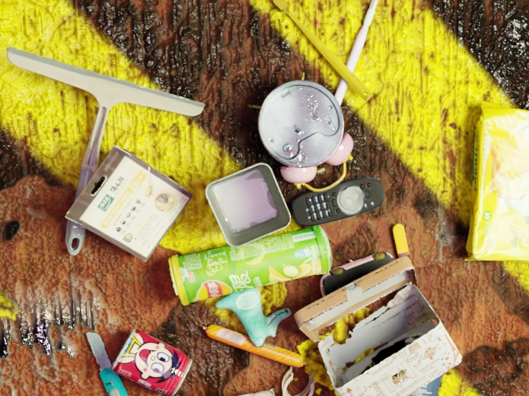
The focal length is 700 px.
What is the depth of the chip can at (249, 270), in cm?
98.2
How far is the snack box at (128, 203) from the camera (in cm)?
92.7
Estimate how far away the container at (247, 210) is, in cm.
94.5
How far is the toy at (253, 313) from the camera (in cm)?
101.4
